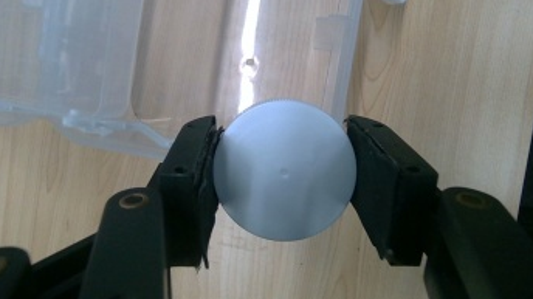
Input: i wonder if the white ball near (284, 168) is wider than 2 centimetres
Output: yes
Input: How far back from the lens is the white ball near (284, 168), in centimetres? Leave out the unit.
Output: 8.9
